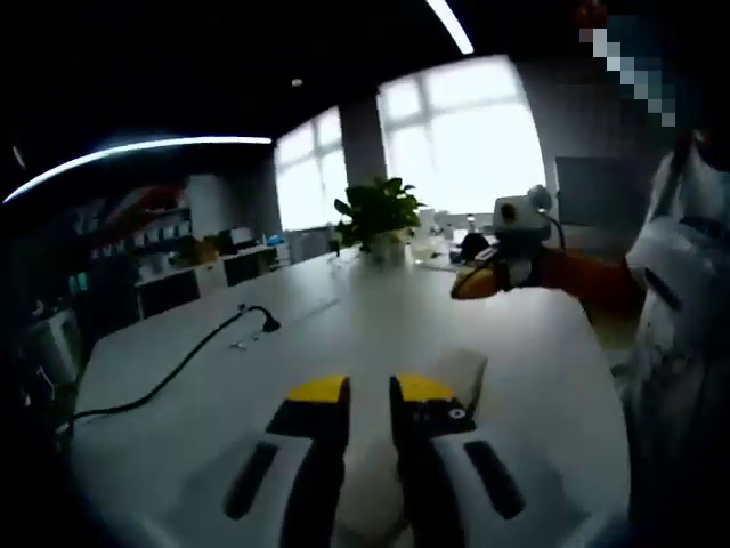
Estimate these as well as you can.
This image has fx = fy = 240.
Taking 700 cm as the threshold, is the point at x=329, y=140 beyond it from the camera? True or false? Answer: false
If I'm looking through this camera, how far away is the point at x=407, y=256? Answer: about 103 cm
What's the camera-distance offset of the point at x=475, y=201 beyond the point at x=538, y=299? Answer: about 177 cm
How far does the point at x=557, y=199 lie from the point of view of this shot? Answer: about 150 cm
